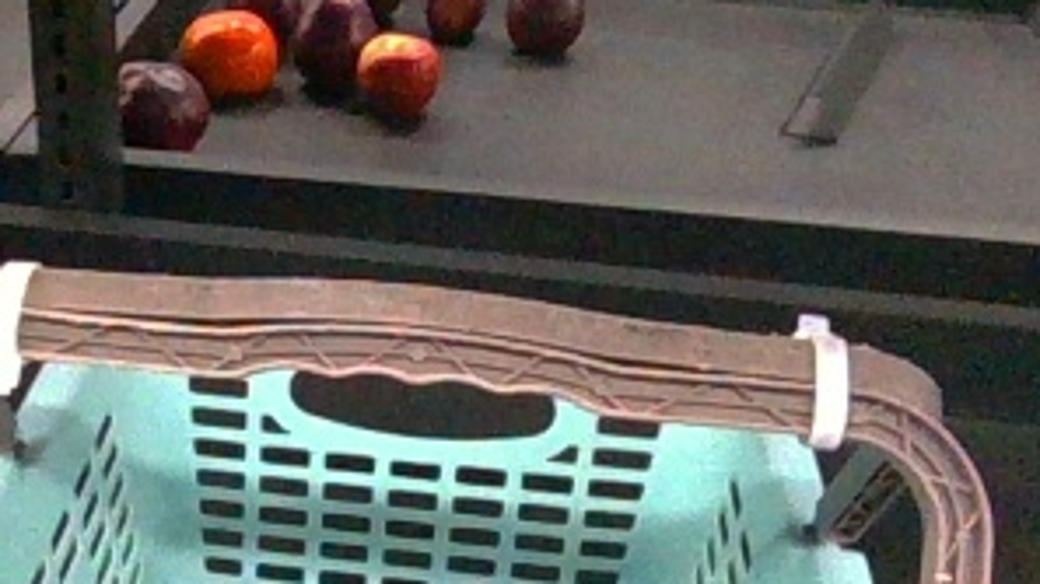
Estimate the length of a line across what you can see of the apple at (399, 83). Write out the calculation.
Physical span ~ 7.9 cm
Opposite edges: (399, 33), (399, 124)
Apparent span = 124 - 33 = 91 px
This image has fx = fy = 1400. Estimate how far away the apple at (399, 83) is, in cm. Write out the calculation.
Depth = focal length * physical span / apparent span = 1400 * 7.9 / 91 = 121.5 cm
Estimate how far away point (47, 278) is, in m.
0.36
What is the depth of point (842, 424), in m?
0.34
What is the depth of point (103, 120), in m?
0.90
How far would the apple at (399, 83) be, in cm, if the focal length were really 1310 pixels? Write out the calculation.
Depth = focal length * physical span / apparent span = 1310 * 7.9 / 91 = 113.7 cm
